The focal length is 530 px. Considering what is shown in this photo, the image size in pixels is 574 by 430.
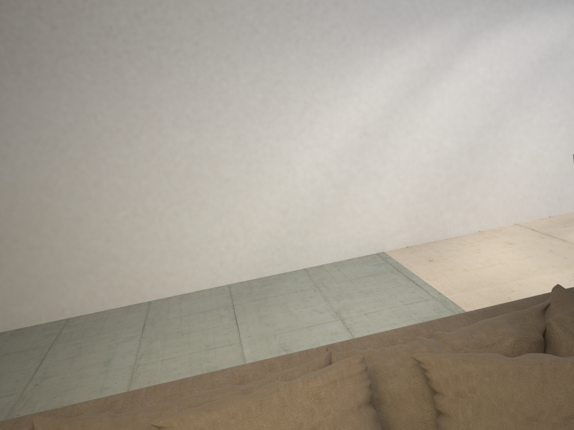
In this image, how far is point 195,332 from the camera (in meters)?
3.28

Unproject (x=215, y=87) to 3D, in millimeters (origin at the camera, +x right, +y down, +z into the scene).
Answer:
(-514, -923, 3775)

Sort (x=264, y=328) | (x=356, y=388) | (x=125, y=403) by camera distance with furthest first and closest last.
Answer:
(x=264, y=328)
(x=125, y=403)
(x=356, y=388)

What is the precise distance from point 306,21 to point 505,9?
62.9 inches

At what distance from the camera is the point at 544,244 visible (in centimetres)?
379

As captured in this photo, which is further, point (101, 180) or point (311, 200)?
point (311, 200)

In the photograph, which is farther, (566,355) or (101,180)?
(101,180)

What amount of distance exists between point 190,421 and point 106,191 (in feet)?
9.61

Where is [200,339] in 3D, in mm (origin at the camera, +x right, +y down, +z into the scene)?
(-503, 725, 3168)

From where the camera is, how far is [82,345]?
337 cm

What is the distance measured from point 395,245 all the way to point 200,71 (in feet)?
6.59

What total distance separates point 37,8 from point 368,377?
11.3 feet

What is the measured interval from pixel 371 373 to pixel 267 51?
2.98 m

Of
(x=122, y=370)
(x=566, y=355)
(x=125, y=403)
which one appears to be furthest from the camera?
(x=122, y=370)

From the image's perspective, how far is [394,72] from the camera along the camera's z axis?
397 cm

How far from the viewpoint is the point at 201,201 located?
3.91m

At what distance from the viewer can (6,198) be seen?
3.68 meters

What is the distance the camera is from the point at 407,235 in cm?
423

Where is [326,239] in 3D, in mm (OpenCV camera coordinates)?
(309, 188, 4129)

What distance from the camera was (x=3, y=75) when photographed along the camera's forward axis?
3.53 meters

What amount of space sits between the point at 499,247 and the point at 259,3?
97.7 inches

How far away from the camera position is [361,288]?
11.6 ft
